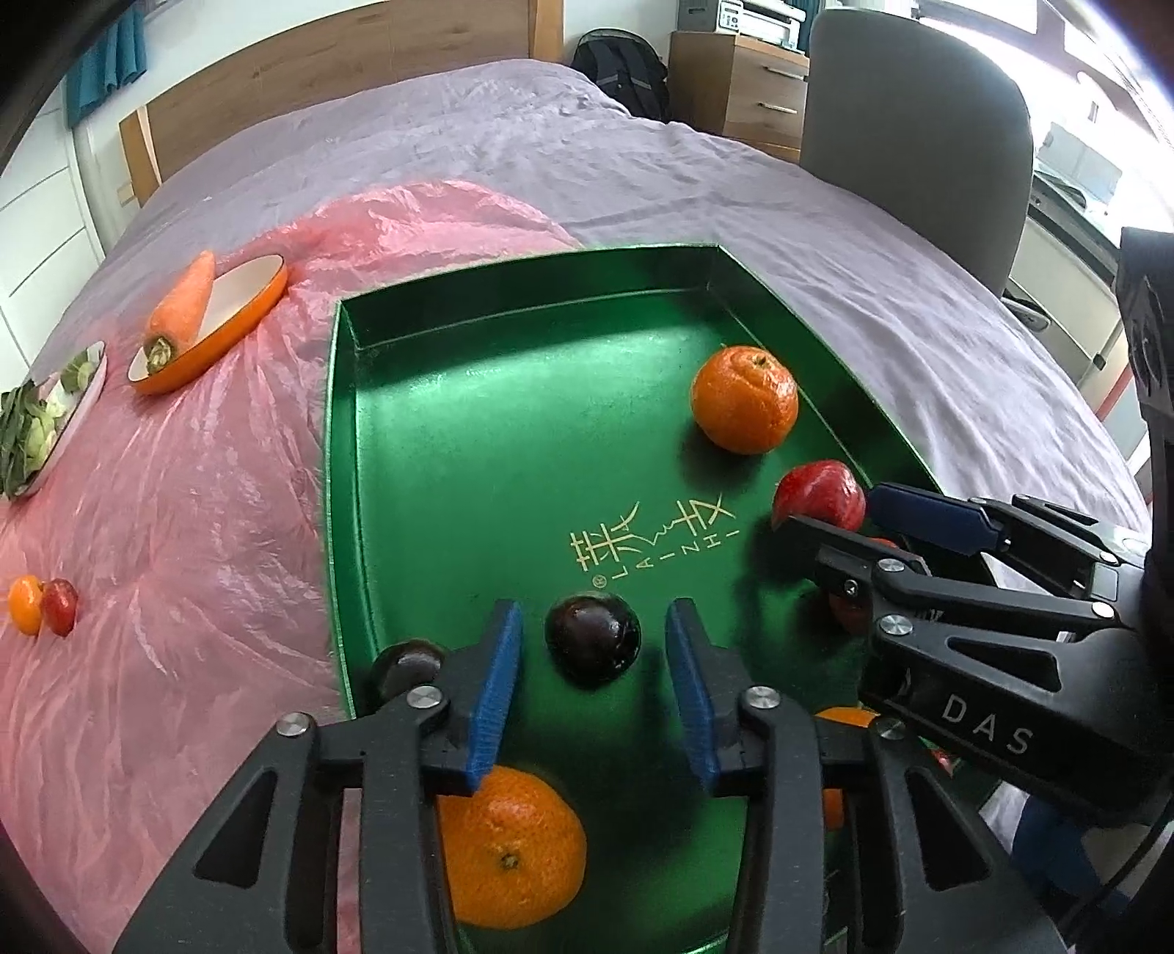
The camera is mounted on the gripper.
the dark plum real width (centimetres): 3
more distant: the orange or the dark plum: dark plum
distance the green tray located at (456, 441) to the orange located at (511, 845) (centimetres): 14
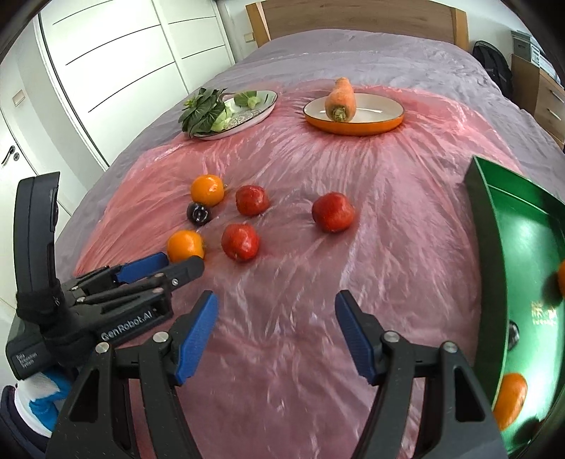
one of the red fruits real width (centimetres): 3
